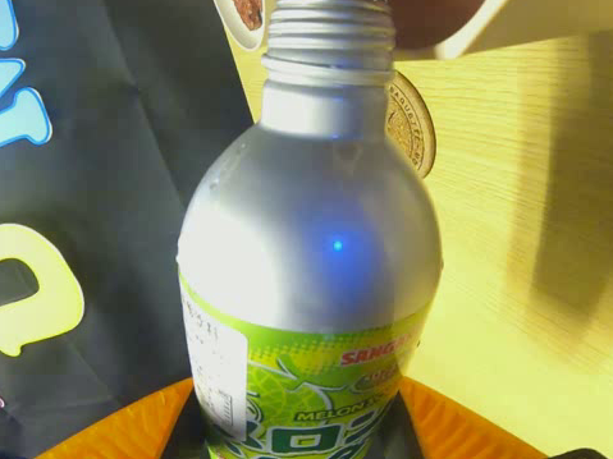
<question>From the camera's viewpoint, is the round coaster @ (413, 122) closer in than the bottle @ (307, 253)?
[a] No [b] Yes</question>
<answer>a</answer>
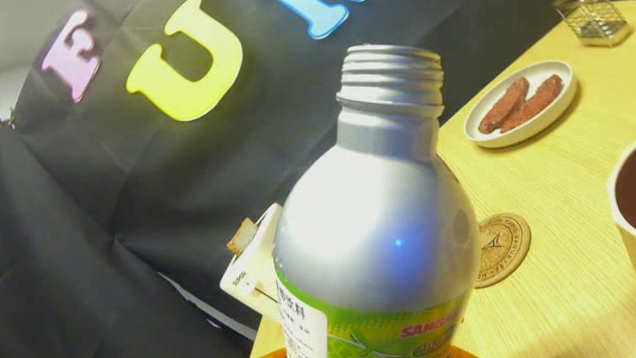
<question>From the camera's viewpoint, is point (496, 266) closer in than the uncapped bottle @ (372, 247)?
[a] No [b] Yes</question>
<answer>a</answer>
